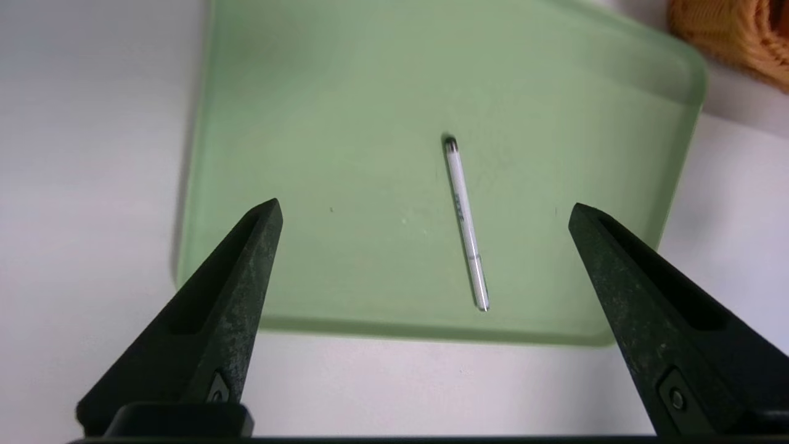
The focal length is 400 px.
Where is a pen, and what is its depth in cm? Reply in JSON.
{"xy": [466, 223], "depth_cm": 30.2}
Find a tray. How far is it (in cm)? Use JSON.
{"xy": [259, 92], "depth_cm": 24.5}
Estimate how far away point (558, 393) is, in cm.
37.5
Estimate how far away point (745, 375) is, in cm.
6.6
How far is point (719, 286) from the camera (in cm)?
41.5
